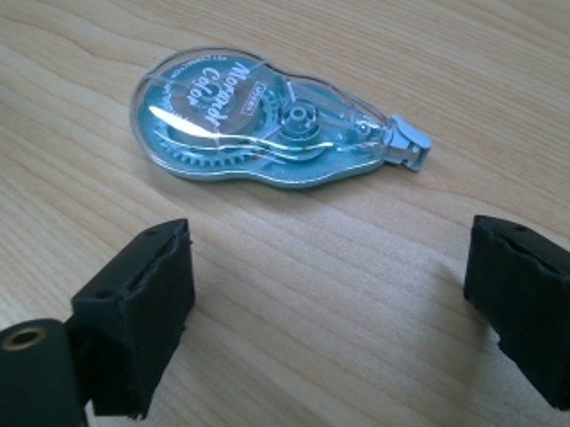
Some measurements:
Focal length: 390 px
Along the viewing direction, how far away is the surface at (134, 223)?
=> 117 millimeters
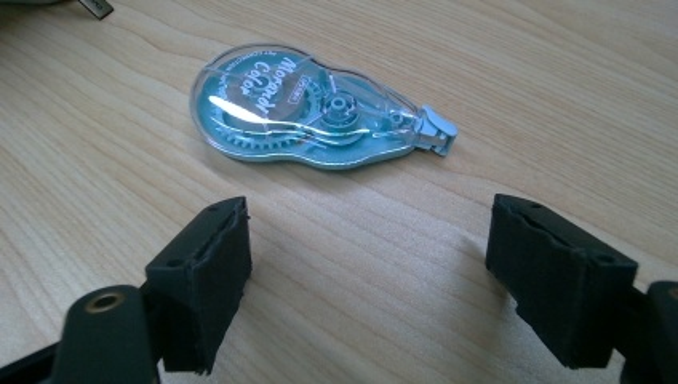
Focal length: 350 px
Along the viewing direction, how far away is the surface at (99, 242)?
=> 109 millimeters
